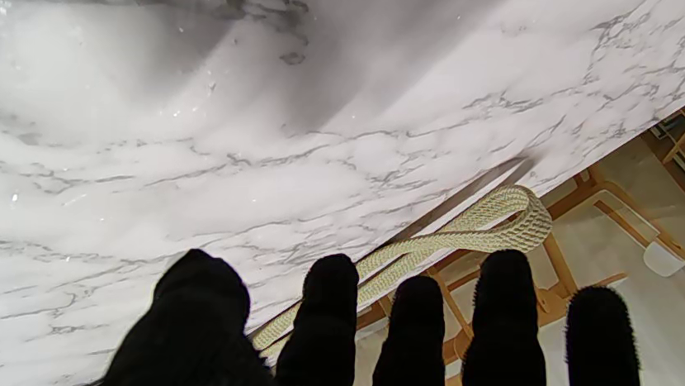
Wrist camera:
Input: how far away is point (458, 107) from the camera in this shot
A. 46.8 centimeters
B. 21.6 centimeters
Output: B
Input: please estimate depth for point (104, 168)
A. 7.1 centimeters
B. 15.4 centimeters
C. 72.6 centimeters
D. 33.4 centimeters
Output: B
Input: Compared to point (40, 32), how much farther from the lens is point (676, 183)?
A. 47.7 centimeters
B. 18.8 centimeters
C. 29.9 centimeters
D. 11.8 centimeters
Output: A
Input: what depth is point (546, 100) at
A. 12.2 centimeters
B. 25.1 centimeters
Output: B
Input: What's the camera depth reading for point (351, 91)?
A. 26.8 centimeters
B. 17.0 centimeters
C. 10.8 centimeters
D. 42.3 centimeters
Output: B
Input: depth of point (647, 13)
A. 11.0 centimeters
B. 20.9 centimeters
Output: B
